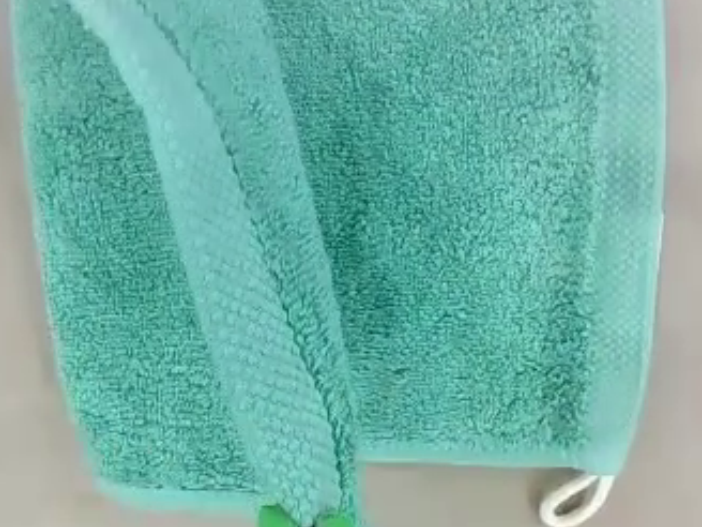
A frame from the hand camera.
- the depth at the towel @ (465, 153)? I need it in cm.
= 22.7
- Tell me the distance from the camera to the loop tag @ (570, 498). I need it in cm.
= 25.8
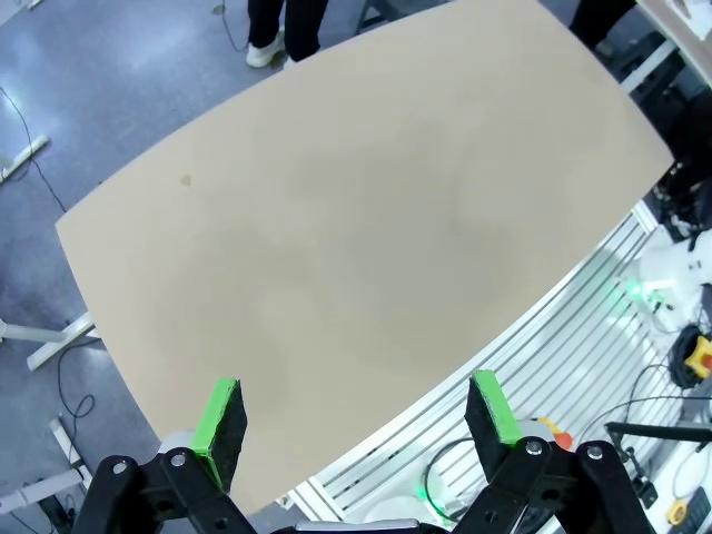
- the depth at the bare beige table @ (356, 246)? I need it in cm.
= 61.8
- Tell me the distance from the camera to the slatted rail @ (556, 368). I need it in cm.
= 74.2
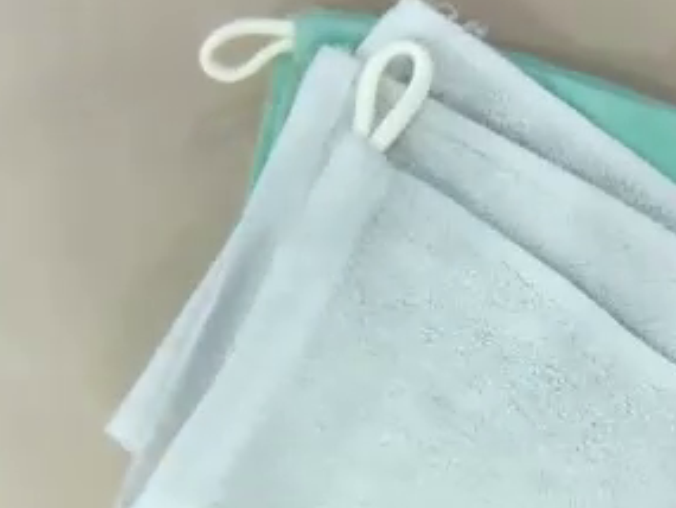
- the depth at the towels @ (456, 409)? I need it in cm.
= 25.7
- Tell me the distance from the camera to the spot at pixel (36, 236). I need it in cm.
= 36.5
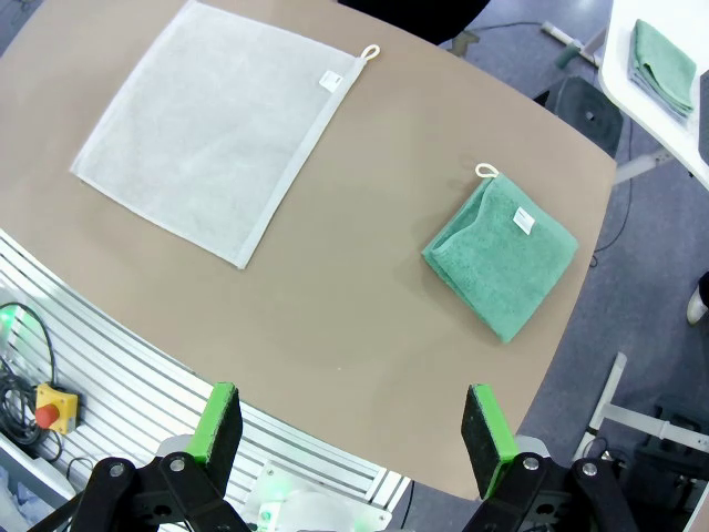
- the depth at the cream towel @ (211, 122)? I need it in cm.
= 52.3
- Tell me the distance from the camera to the spot at pixel (641, 348). I need it in cm.
= 149.3
